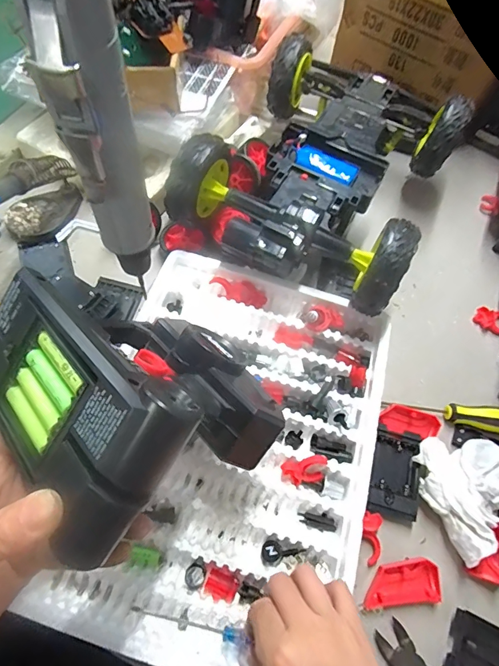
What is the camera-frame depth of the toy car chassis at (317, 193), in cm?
46.5
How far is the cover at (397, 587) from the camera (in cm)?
35.1
